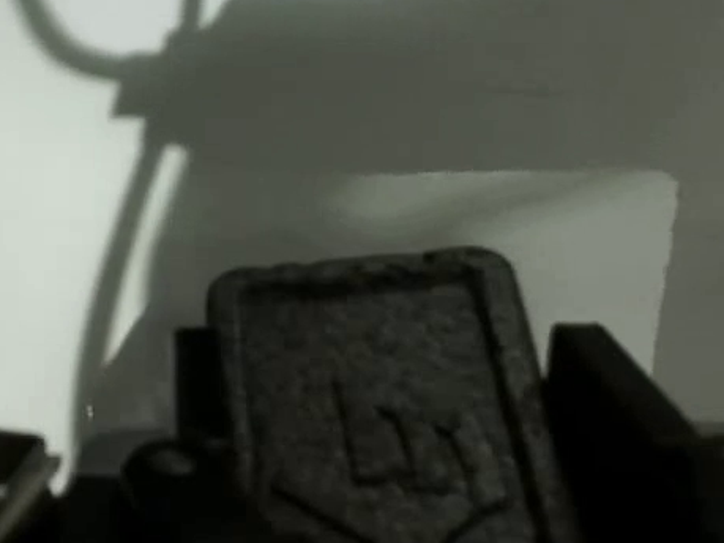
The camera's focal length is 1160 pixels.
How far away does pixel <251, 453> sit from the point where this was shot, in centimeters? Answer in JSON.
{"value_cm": 14.6}
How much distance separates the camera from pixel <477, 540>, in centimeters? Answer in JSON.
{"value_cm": 14.2}
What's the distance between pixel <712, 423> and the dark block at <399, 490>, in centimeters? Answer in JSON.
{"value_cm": 7.5}
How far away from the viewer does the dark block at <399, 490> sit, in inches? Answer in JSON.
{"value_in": 5.7}
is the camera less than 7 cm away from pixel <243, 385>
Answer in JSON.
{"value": false}
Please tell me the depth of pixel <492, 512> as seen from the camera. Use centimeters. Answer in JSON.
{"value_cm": 14.5}
